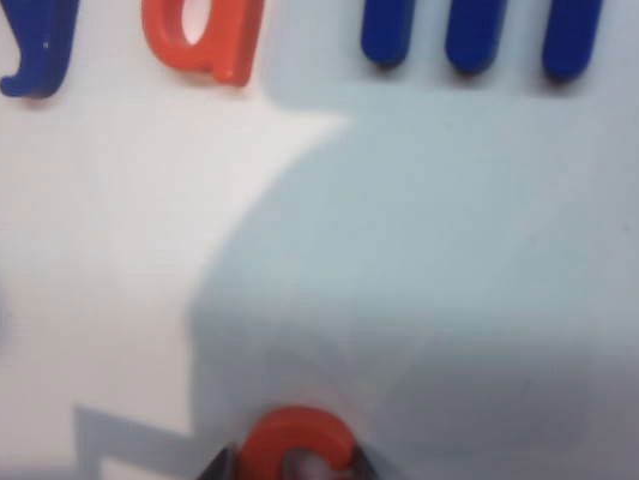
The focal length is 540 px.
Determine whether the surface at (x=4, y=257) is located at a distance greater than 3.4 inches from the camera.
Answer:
yes
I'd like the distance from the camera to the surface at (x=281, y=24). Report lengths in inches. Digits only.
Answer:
3.4
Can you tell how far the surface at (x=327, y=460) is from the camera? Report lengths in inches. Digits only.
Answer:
3.7
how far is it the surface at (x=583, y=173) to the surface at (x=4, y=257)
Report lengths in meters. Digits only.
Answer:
0.115
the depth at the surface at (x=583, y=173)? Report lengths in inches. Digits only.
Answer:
2.9
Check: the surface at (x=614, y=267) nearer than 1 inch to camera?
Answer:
no
